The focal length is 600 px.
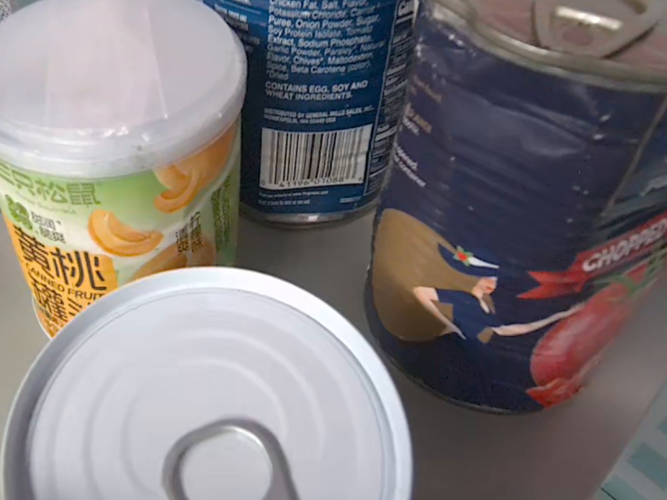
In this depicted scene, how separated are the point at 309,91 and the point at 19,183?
0.095 m

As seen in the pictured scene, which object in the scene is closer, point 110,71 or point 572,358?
point 110,71

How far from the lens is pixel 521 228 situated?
14.6 cm

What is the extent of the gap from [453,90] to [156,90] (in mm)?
67

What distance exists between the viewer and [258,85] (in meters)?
0.193

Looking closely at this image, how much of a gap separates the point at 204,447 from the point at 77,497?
0.068ft

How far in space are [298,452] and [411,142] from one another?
0.278ft

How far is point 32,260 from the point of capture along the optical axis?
157 mm

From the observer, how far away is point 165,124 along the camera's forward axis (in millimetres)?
132

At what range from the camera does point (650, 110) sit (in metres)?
0.125

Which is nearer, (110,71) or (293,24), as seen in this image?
(110,71)

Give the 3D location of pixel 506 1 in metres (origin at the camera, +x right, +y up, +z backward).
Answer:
(0.035, 0.050, -0.138)

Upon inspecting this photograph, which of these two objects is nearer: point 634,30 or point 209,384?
point 209,384

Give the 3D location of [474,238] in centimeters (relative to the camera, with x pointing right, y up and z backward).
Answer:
(3.1, 0.3, -15.4)

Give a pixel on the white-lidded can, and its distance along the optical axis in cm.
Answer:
(203, 459), 9.2 cm

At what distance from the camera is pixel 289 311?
0.110m

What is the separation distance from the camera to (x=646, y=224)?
6.08 inches

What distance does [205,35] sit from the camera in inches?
6.08
